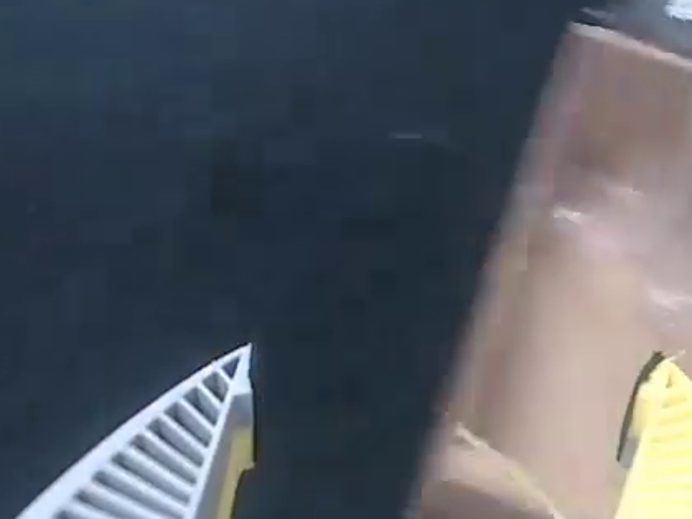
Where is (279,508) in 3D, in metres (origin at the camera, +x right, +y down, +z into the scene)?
(-0.022, 0.081, 0.241)

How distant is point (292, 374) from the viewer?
276mm

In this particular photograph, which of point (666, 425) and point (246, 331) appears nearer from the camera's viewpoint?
point (666, 425)

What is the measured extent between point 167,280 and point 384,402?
106mm

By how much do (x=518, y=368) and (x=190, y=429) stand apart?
0.600 feet

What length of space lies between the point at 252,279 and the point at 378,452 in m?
0.095

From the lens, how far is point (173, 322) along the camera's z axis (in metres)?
0.293

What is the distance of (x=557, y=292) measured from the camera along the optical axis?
0.971ft

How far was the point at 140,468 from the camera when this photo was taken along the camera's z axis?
0.100 m

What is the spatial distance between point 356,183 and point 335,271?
0.056 m

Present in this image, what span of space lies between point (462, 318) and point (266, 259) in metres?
0.088

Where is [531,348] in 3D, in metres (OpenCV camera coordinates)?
(0.070, 0.034, 0.279)

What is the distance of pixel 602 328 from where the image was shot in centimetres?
28.3

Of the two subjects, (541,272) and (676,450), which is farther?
(541,272)

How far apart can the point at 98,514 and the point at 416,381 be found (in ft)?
0.620

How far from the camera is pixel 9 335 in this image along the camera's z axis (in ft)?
0.934

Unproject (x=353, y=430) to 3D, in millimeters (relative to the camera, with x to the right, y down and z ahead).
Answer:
(3, 60, 259)

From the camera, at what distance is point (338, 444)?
25.6 cm

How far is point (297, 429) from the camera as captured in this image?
0.856 feet

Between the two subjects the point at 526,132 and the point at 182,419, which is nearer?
the point at 182,419

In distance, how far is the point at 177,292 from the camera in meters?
0.304
